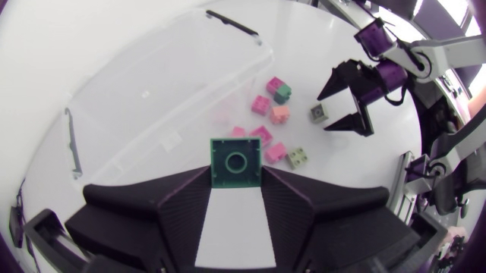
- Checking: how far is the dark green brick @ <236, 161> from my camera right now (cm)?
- 10.4cm
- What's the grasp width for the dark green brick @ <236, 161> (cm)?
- 3.1cm
